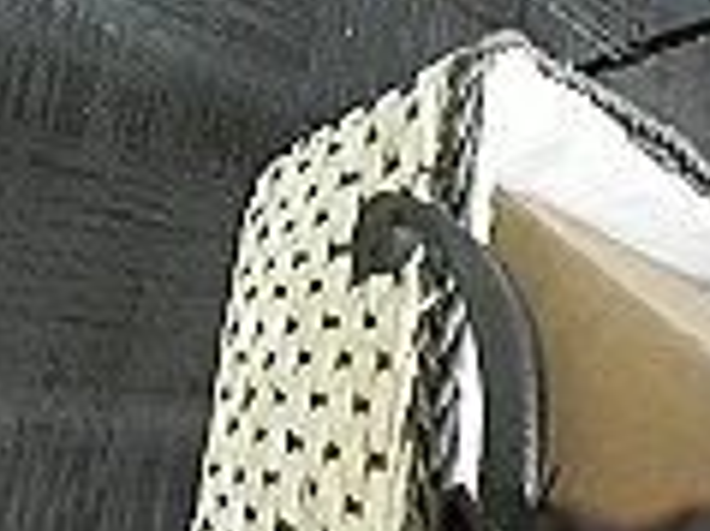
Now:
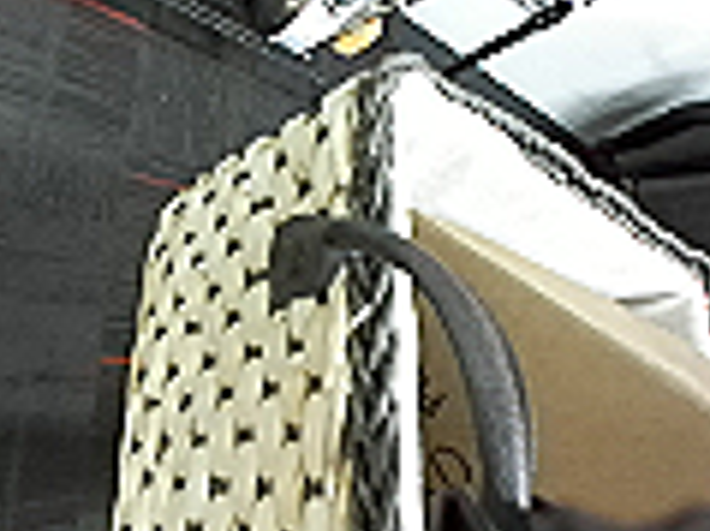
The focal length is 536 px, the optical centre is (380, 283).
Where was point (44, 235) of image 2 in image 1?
[206, 208]
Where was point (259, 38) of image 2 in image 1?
out of view
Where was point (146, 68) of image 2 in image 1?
out of view
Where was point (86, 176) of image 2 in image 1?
[257, 131]
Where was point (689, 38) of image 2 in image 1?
out of view
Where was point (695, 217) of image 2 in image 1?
out of view
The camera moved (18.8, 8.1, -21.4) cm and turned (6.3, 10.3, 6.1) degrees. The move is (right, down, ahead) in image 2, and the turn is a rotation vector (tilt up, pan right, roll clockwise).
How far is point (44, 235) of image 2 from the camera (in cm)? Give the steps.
In image 1: (206, 208)
Lens distortion: small
With the camera's turn undone = (206, 208) rotated by (-6.3, -10.3, -6.1) degrees = (89, 289)
Disparity in y = 289 - 235 = 54 px
Pixels from centre = 289 - 283 = 6 px
Depth = (focal length * move down - pixels from centre * move ahead) / disparity = (536 * 8.1 - 6 * (-21.4)) / 54 = (4341.6 - (-128.4)) / 54 = 4470 / 54 = 82.8 cm
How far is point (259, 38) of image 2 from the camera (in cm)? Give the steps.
In image 1: out of view, so can't triangulate
Depth by eye ~ 93.1 cm
